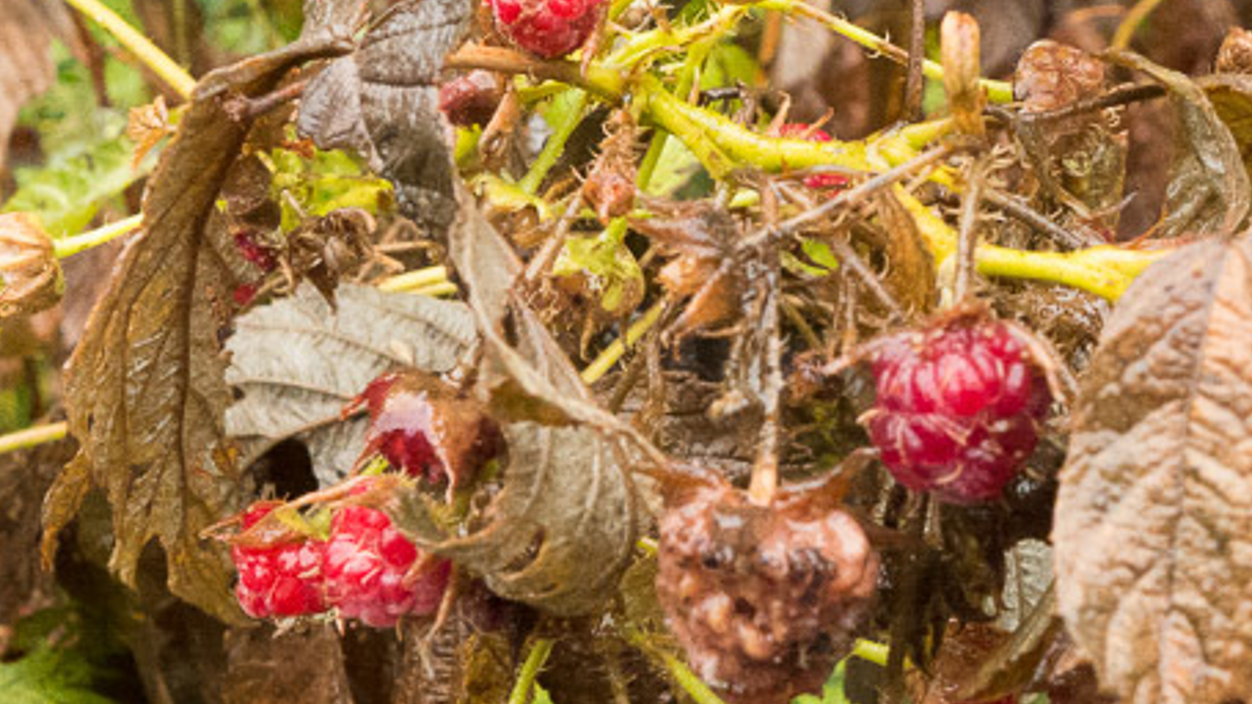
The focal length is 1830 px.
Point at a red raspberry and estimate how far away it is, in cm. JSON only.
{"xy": [958, 408], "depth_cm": 16.0}
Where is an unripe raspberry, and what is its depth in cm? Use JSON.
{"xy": [760, 589], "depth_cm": 15.9}
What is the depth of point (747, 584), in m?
0.159
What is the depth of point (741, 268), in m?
0.177
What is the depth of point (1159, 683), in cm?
15.5
